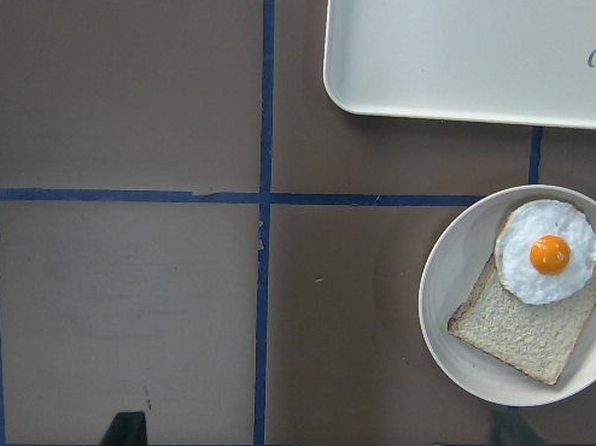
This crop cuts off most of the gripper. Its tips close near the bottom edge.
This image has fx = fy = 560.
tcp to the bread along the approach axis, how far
0.333 meters.
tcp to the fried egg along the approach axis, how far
0.319 meters.
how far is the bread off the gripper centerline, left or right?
Right 0.222 meters.
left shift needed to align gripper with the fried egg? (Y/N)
N.
